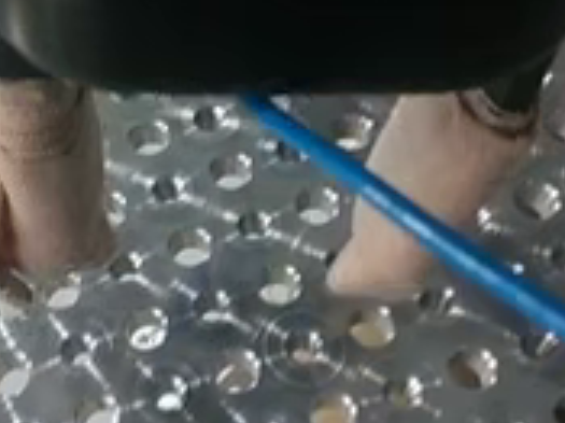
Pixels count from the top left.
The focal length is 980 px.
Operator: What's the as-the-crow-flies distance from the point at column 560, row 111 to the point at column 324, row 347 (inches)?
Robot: 2.9
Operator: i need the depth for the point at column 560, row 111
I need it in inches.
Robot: 8.7
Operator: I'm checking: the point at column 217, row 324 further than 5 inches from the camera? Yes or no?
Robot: yes
